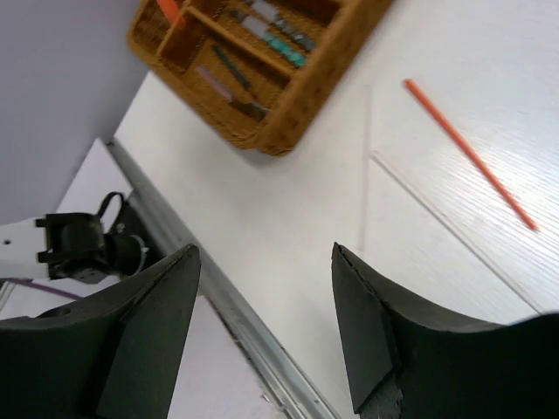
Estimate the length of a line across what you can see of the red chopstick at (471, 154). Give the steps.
Actual size: about 19.1 cm
Edges: (406, 79), (537, 229)
Apparent size = sqrt((537 - 406)^2 + (229 - 79)^2) = 199 px
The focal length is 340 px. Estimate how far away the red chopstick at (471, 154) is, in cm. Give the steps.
Depth = focal length * actual size / apparent size = 340 * 19.1 / 199 = 32.6 cm
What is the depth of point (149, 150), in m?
0.594
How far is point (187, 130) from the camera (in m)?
0.546
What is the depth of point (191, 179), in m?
0.521
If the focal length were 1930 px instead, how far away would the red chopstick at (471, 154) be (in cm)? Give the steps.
Depth = focal length * actual size / apparent size = 1930 * 19.1 / 199 = 185.2 cm
